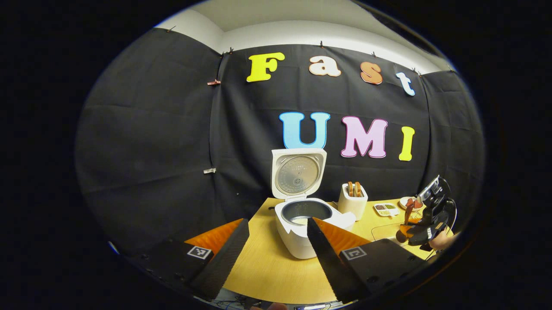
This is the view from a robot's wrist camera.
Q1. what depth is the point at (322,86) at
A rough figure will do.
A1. approx. 76 centimeters

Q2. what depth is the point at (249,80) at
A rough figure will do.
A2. approx. 81 centimeters

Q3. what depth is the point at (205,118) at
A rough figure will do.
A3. approx. 82 centimeters

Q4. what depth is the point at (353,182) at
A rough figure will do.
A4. approx. 84 centimeters

